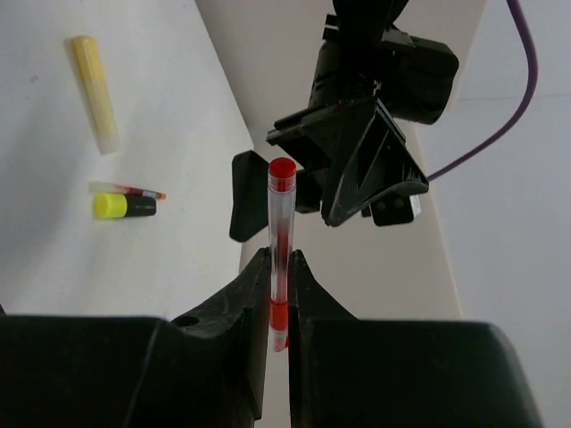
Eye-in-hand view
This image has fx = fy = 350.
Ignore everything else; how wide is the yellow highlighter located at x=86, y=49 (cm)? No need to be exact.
2
